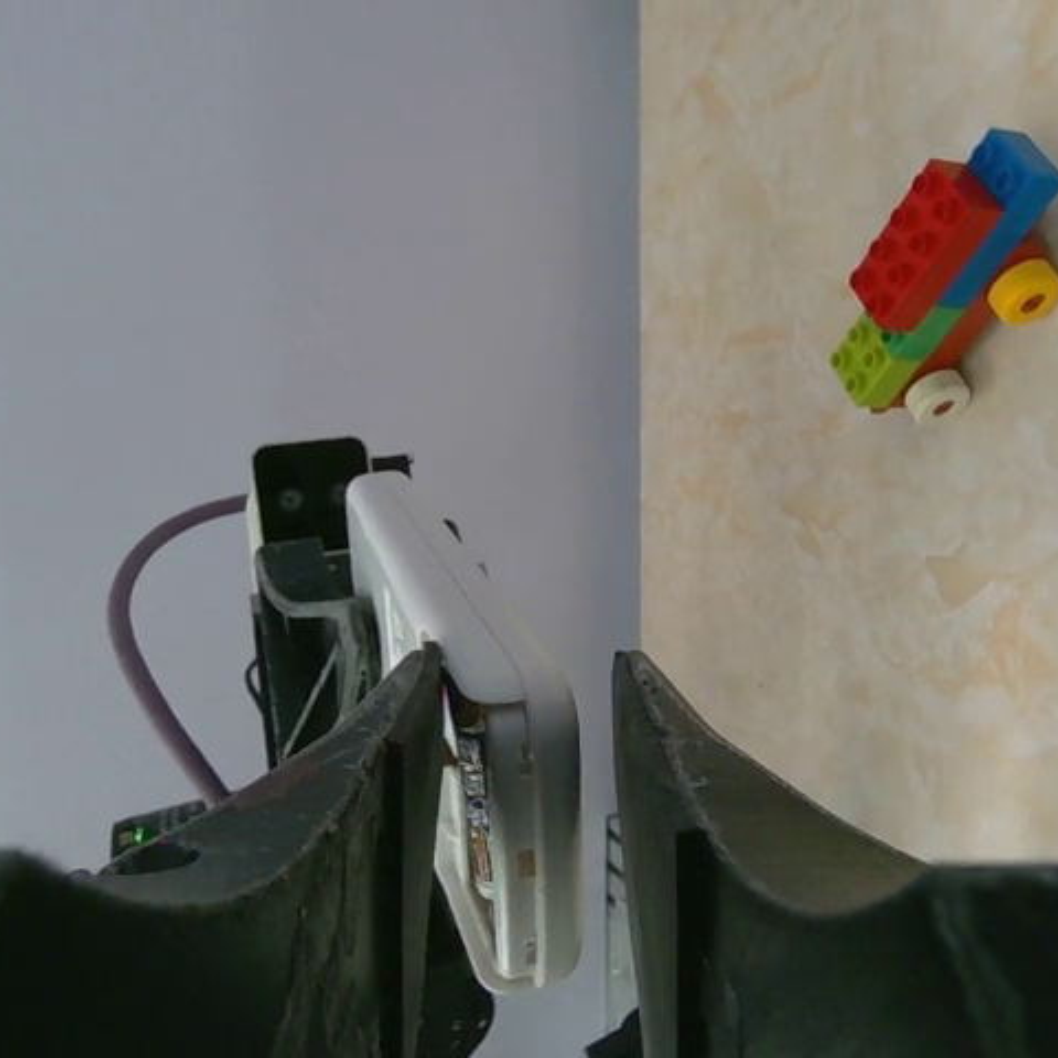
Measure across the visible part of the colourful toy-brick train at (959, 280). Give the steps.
Physical size ≈ 13.0 cm
Opposite edges: (873, 410), (1043, 155)
Size in the image = √((1043 - 873)² + (410 - 155)²) = 306 px
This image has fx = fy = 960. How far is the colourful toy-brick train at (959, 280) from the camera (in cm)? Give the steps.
Depth = focal length × physical size / size in the image = 960 × 13.0 / 306 = 40.8 cm
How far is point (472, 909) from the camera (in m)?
0.151
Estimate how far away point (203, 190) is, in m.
0.668
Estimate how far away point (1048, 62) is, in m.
0.400
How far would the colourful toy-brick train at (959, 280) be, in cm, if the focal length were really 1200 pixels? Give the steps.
Depth = focal length × physical size / size in the image = 1200 × 13.0 / 306 = 51.0 cm
